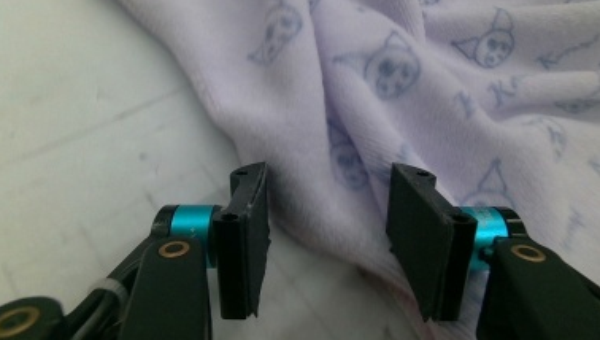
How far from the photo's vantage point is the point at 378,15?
5.72 inches

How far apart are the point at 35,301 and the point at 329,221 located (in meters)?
0.06

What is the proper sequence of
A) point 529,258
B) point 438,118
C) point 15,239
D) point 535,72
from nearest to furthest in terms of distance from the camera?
point 529,258 < point 15,239 < point 438,118 < point 535,72

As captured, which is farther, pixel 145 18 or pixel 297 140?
pixel 145 18

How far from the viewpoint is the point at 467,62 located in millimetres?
159

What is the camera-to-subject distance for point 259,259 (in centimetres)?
8.0

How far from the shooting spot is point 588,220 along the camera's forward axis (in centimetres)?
11.6

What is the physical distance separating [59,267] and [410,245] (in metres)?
0.09

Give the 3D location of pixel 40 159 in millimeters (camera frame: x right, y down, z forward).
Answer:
(-82, -3, 106)

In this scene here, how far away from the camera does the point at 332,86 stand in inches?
4.55

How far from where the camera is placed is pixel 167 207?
0.08 m

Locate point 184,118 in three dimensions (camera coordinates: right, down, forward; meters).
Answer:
(-0.042, -0.019, 0.124)

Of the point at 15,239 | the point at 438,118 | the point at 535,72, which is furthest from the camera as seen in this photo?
the point at 535,72

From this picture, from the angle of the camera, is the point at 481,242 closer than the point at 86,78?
Yes

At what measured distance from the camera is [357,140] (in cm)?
10.5

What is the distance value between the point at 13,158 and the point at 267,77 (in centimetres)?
8.3

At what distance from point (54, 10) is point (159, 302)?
5.65 inches

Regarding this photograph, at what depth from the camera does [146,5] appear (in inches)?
5.26

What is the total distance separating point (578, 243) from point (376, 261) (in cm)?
6.9

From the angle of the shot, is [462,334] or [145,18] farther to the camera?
[145,18]

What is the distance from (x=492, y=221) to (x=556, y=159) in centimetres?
7.3

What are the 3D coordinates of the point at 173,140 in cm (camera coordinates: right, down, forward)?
(-4.4, -1.0, 11.9)

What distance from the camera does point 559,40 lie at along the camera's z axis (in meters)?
0.17
